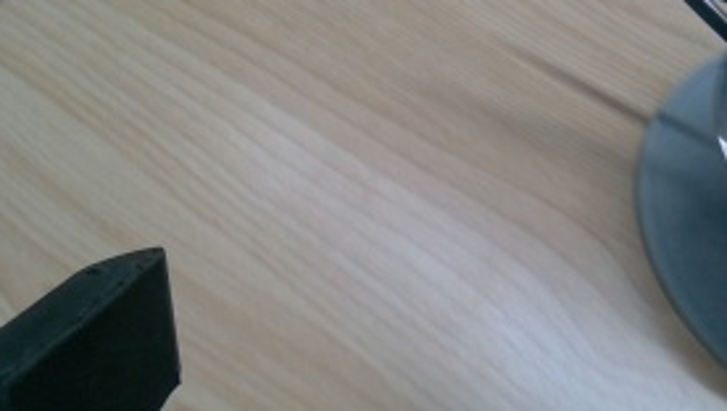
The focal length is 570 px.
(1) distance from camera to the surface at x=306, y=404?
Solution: Its depth is about 185 mm.
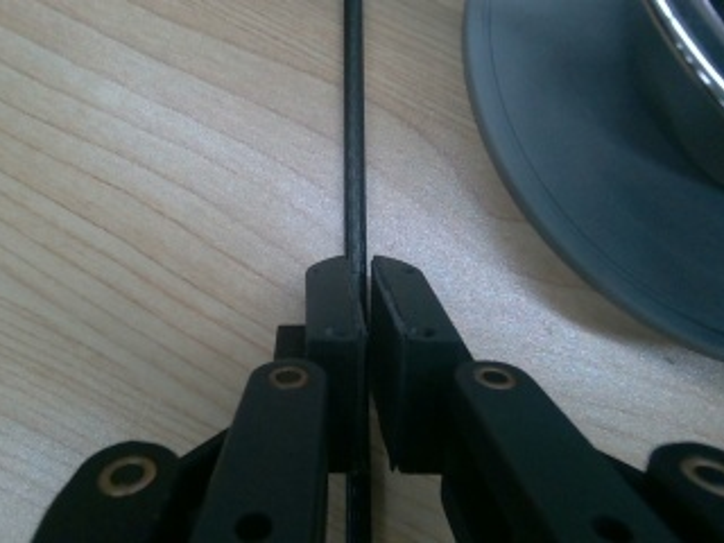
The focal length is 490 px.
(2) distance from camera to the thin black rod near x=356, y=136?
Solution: Its depth is about 120 mm.
